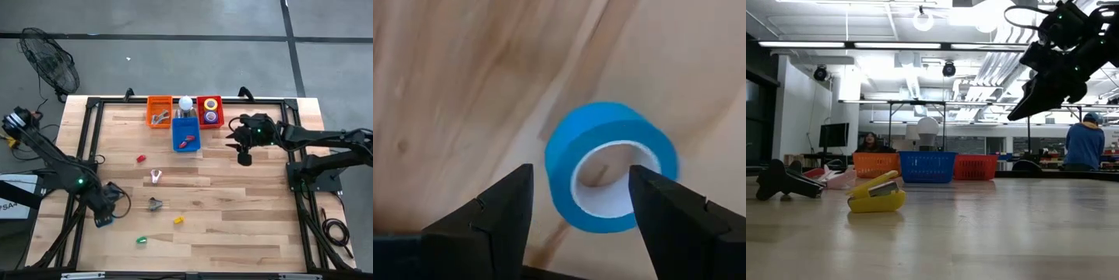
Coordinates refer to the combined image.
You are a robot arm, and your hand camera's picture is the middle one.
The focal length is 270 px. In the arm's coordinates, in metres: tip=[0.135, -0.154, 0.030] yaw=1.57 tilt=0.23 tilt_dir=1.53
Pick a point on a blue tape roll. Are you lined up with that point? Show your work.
Blue tape roll: pixel (611, 178)
Spot straight below the gripper: (573, 167)
Offset right in the picture ≈ 0.031 m
Offset up in the picture ≈ -0.025 m
Picture right, in the arm's axes = (cos(yaw), sin(yaw)) = (cos(1.57), sin(1.57)) = (0.001, 1.000)
Picture up, in the arm's axes = (-sin(yaw), cos(yaw)) = (-1.000, 0.001)
Move = offset right · picture right + offset up · picture up = 0.031 · (0.001, 1.000) + (-0.025) · (-1.000, 0.001) = (0.025, 0.031) m
New position = tip + move = (0.135, -0.154) + (0.025, 0.031) = (0.160, -0.123) m
Length of the move = √(0.025² + 0.031²) = 0.040 m
Lined up (within 0.02 m)? 0.040 ≥ 0.02, so no
